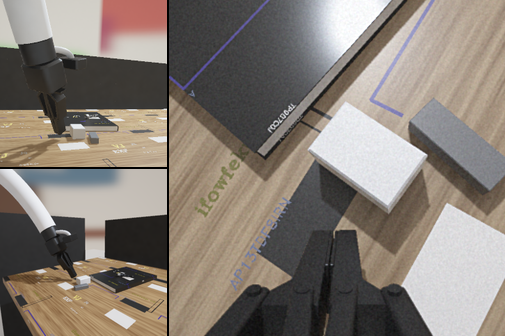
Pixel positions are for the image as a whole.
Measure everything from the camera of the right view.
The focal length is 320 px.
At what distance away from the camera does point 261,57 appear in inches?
7.24

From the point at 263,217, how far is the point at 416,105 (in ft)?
0.35

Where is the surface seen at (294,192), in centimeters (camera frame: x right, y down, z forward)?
(-2.4, 1.3, 17.8)

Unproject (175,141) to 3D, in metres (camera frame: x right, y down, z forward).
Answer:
(-0.099, -0.016, 0.198)

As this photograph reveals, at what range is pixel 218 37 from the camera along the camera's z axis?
19.2 cm

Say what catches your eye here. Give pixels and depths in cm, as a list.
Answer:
- block (367, 156): 14.9 cm

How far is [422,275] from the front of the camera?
0.515 ft

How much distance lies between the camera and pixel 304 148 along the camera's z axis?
18.3 cm

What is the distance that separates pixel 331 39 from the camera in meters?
0.18

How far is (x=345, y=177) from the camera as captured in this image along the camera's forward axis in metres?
0.15

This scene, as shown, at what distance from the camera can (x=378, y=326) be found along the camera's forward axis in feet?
0.31

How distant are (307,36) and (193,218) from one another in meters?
0.12

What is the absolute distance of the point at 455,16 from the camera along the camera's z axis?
0.613 ft

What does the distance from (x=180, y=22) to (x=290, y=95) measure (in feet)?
0.30
